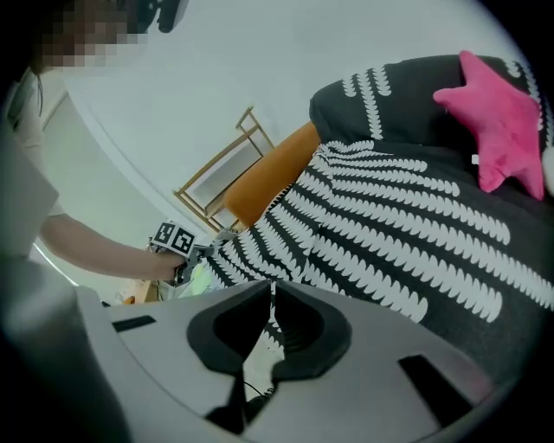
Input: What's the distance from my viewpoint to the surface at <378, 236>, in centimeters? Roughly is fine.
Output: 20
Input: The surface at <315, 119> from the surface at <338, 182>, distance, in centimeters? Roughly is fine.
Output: 38
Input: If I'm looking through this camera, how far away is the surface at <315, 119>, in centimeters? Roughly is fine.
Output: 50
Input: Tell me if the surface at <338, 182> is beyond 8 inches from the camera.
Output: Yes.
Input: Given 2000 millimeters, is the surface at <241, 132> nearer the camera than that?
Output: Yes.
